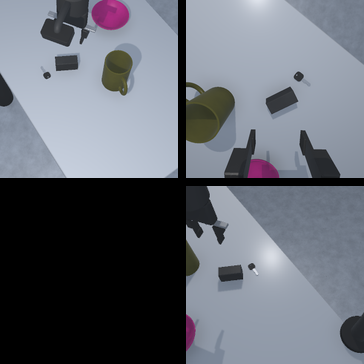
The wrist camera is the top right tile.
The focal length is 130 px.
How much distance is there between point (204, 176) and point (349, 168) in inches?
16.11

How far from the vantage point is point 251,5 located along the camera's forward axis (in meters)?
0.277

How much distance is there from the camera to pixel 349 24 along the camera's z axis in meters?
0.939

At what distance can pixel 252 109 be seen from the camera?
33.1 cm

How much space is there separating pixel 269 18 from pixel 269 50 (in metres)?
0.066

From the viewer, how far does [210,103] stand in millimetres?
222

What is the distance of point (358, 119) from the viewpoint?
353 mm

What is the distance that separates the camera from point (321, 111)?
0.342m

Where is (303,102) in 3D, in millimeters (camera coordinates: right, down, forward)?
(69, 33, 334)

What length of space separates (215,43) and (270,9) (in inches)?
5.42

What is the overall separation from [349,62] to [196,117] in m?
0.356

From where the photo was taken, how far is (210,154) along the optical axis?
35.6 cm

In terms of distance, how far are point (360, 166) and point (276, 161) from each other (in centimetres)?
24.1

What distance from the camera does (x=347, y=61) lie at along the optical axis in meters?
0.316

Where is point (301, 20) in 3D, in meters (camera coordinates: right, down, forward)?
(0.056, -0.147, 0.289)

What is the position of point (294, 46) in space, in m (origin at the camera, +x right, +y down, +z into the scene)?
(0.042, -0.094, 0.301)

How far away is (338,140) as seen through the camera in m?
0.365
